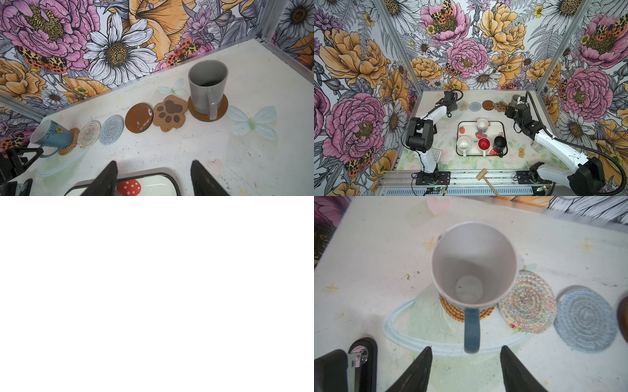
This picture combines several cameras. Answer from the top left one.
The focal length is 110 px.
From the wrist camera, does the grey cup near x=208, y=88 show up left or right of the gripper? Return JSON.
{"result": "right"}
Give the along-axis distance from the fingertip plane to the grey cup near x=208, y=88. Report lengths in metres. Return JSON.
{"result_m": 0.153}
